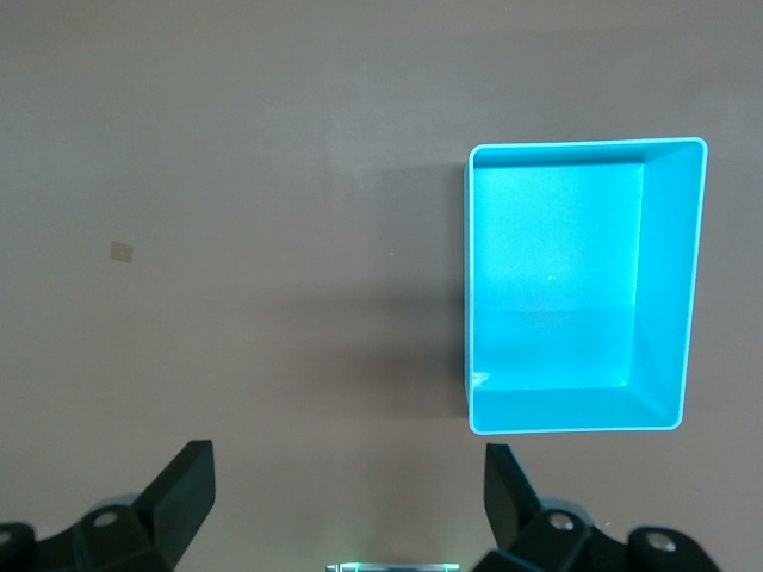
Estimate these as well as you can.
the turquoise bin @ (584, 145) lateral displacement from the fingertips	right 22 centimetres
jaw tips to the turquoise bin @ (584, 145) forward along the gripper's pointing direction	32 centimetres
wrist frame vert delta from the tool axis to the turquoise bin @ (584, 145)	up 17 centimetres
